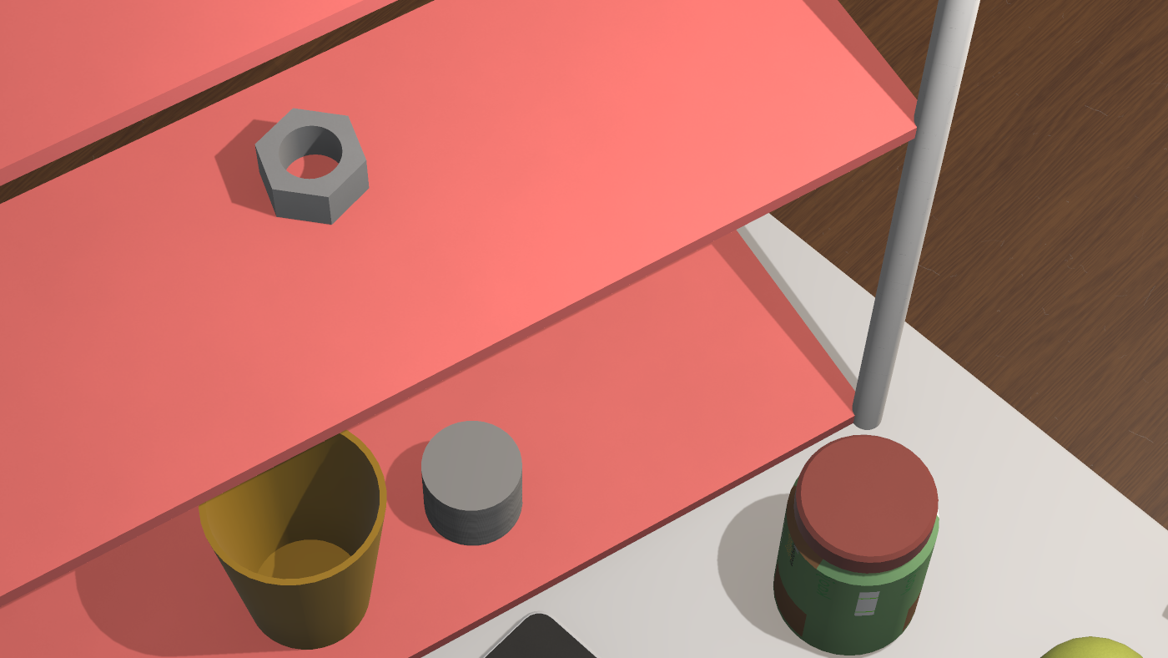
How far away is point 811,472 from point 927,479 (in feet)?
0.166

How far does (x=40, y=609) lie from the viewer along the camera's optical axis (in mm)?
1253

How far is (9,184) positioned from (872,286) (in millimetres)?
667

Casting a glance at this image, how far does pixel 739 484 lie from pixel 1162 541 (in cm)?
20.2

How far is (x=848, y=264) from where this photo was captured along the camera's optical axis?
2072mm

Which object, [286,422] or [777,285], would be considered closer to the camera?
[286,422]

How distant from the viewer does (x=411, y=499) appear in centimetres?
128.4

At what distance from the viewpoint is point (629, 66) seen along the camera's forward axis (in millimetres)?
1109

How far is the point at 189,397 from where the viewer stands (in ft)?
3.379

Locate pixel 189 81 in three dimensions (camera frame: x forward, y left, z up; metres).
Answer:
(0.803, 0.116, 0.073)

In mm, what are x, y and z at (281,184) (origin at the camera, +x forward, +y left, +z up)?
(1054, 117, 56)

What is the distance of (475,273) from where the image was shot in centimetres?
105.9

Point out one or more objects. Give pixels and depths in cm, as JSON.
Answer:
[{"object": "cylinder", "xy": [472, 483], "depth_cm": 124.8}, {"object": "cup", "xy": [303, 540], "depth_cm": 126.8}]

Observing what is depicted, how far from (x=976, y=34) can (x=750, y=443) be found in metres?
0.956

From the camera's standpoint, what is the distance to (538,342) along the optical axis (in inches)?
52.28

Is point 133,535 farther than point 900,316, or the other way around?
point 900,316

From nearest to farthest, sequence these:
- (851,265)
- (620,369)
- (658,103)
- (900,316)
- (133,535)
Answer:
(133,535) → (658,103) → (900,316) → (620,369) → (851,265)

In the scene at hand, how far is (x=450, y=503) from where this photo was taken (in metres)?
1.242
